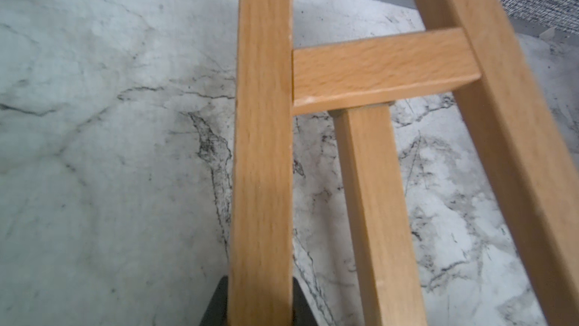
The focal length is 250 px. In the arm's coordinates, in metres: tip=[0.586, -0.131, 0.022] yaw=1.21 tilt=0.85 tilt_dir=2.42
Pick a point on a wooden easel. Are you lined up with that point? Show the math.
Wooden easel: at (465, 57)
Where the gripper would land if lowered straight down: (246, 285)
Gap right in the picture ≈ 0.056 m
Gap up in the picture ≈ 0.072 m
Picture right, in the arm's axes = (cos(yaw), sin(yaw)) = (cos(1.21), sin(1.21)) = (0.353, 0.936)
Picture up, in the arm's axes = (-sin(yaw), cos(yaw)) = (-0.936, 0.353)
Move = gap right * picture right + gap up * picture up = 0.056 * (0.353, 0.936) + 0.072 * (-0.936, 0.353) = (-0.048, 0.078) m
New position = tip + move = (0.586, -0.131) + (-0.048, 0.078) = (0.538, -0.053) m
Distance to move = sqrt((-0.048)^2 + 0.078^2) = 0.092 m
Lined up (within 0.02 m)? 0.092 >= 0.02, so no
